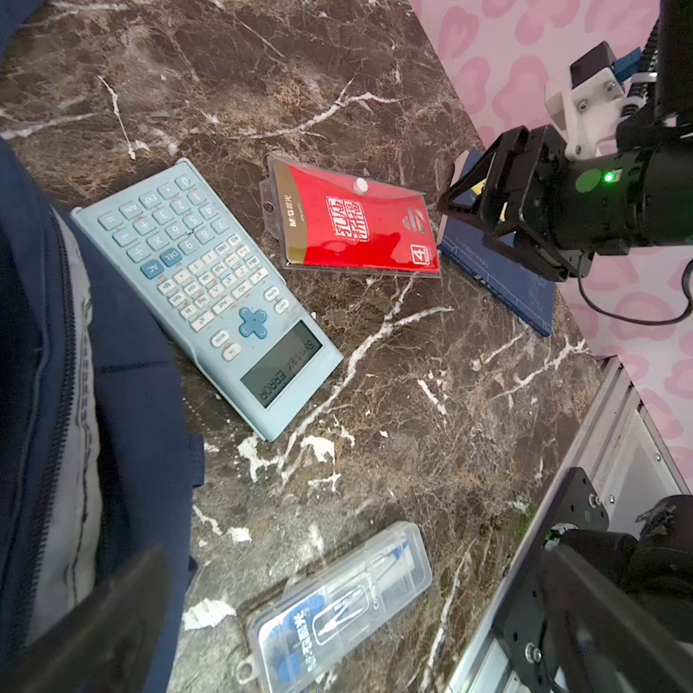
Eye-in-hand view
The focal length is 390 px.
1. If the arm must grab whichever item is horizontally nearer the right edge of the image, which does it take, the red packet at 345,222 or the light blue calculator at 167,232?
the red packet
2. Seen from behind a backlit sign showing this photo, does the red packet at 345,222 appear to the left or right of the light blue calculator at 167,232?
left
3. Someone says the light blue calculator at 167,232 is nearer to the camera than the book at 522,290. Are they right?
yes
4. A gripper starting at the camera moves straight at a fixed speed. Which of the book at 522,290 or the light blue calculator at 167,232 takes less time to reach?
the light blue calculator
